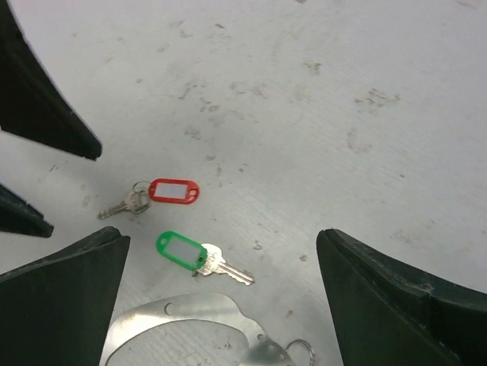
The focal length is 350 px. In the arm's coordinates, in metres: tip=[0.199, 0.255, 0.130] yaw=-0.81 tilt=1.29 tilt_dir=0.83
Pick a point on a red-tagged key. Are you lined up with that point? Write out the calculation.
Red-tagged key: at (174, 190)
Spot straight below the gripper: (260, 279)
Gap right in the image ≈ -0.076 m
Gap up in the image ≈ 0.082 m
Image right, in the arm's axes = (cos(yaw), sin(yaw)) = (cos(-0.81), sin(-0.81)) = (0.689, -0.724)
Image up, in the arm's axes = (-sin(yaw), cos(yaw)) = (0.724, 0.689)
Move = gap right * image right + gap up * image up = -0.076 * (0.689, -0.724) + 0.082 * (0.724, 0.689) = (0.007, 0.112) m
Goal = tip + move = (0.199, 0.255) + (0.007, 0.112) = (0.206, 0.367) m
Length of the move = sqrt(0.007^2 + 0.112^2) = 0.112 m
Lined up (within 0.02 m)? 0.112 >= 0.02, so no
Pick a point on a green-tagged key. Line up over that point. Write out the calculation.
Green-tagged key: at (179, 249)
Spot straight below the gripper: (260, 279)
Gap right in the image ≈ -0.067 m
Gap up in the image ≈ 0.027 m
Image right, in the arm's axes = (cos(yaw), sin(yaw)) = (cos(-0.81), sin(-0.81)) = (0.689, -0.724)
Image up, in the arm's axes = (-sin(yaw), cos(yaw)) = (0.724, 0.689)
Move = gap right * image right + gap up * image up = -0.067 * (0.689, -0.724) + 0.027 * (0.724, 0.689) = (-0.027, 0.067) m
Goal = tip + move = (0.199, 0.255) + (-0.027, 0.067) = (0.172, 0.322) m
Length of the move = sqrt((-0.027)^2 + 0.067^2) = 0.072 m
Lined up before moving (within 0.02 m)? 0.072 >= 0.02, so no
